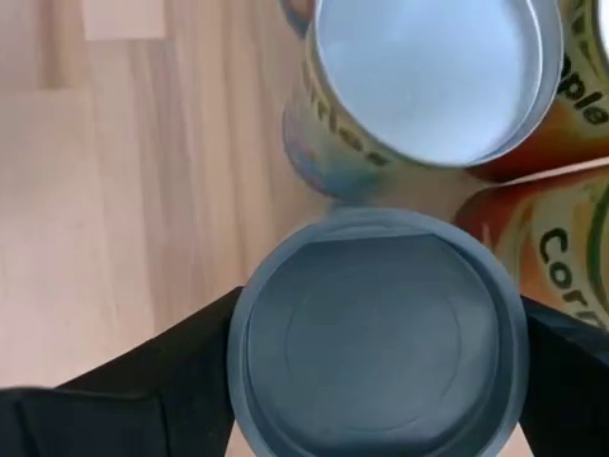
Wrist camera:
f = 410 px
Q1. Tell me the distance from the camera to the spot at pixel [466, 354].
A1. ~9 centimetres.

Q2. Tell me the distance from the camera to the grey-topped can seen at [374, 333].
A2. ~9 centimetres.

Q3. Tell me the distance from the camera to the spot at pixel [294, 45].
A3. ~24 centimetres.

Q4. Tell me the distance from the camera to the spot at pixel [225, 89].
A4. ~24 centimetres.

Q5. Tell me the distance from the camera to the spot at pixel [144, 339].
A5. ~23 centimetres.

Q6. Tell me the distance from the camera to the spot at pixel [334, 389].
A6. ~9 centimetres.

